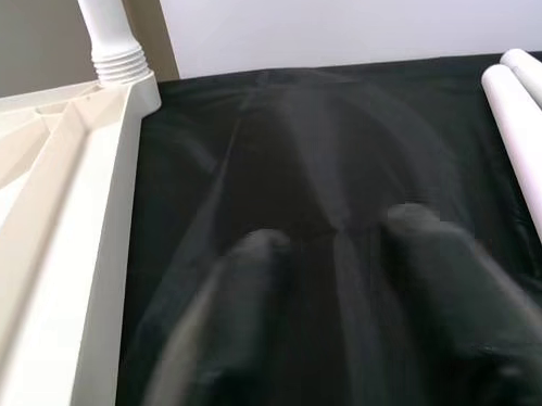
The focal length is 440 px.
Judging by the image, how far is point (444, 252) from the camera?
66 mm

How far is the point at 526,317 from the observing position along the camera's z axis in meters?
0.06

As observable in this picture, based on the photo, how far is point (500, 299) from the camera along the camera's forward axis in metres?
0.06

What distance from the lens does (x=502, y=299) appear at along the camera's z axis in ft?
0.19

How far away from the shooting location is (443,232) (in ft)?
0.23

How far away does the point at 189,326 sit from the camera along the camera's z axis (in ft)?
0.23

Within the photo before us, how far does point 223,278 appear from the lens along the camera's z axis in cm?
7.6

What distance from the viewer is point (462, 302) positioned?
2.31 inches

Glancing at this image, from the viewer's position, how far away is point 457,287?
0.199 feet
